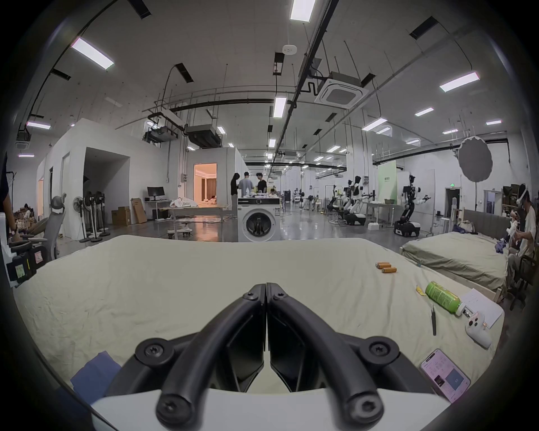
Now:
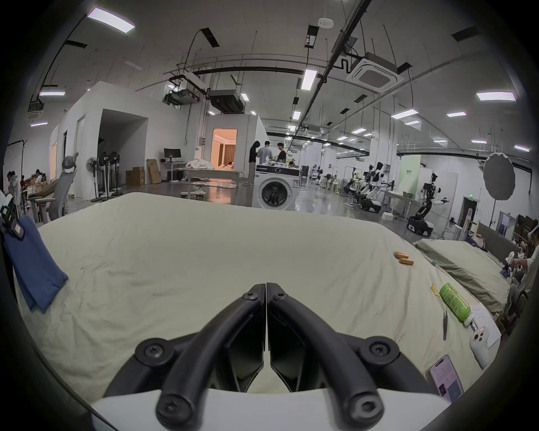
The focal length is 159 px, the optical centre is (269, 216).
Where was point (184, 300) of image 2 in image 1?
[183, 333]
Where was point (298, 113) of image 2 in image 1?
[273, 140]
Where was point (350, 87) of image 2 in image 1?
[319, 108]
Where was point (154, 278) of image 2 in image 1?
[155, 317]
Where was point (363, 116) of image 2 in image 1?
[335, 134]
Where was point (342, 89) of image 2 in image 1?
[312, 111]
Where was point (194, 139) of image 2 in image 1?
[176, 176]
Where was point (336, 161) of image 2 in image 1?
[316, 181]
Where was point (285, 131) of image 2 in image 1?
[263, 159]
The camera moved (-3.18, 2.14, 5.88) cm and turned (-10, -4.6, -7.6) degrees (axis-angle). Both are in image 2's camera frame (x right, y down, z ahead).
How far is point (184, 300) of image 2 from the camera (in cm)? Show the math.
Same point in image 1: (183, 333)
Lens distortion: too large to triangulate
Depth ≈ 27.4 cm
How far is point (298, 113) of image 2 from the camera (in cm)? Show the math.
Same point in image 1: (273, 140)
Lens distortion: too large to triangulate
Depth ≈ 644.0 cm
